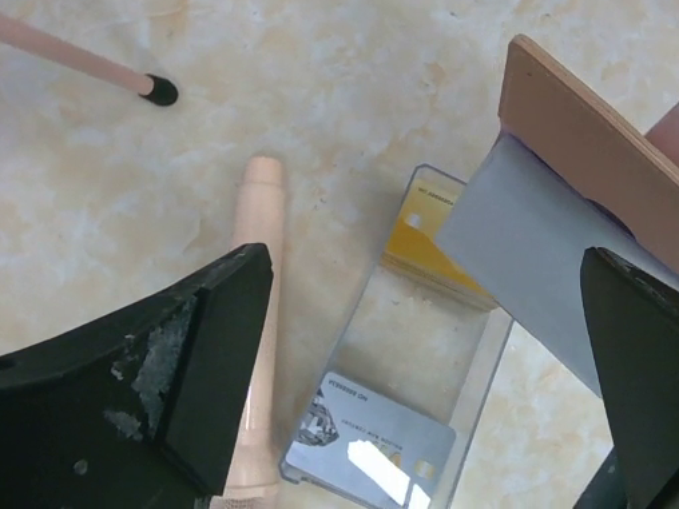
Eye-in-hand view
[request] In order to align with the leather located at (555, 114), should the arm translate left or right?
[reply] right
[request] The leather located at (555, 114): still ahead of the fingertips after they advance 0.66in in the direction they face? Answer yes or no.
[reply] Yes
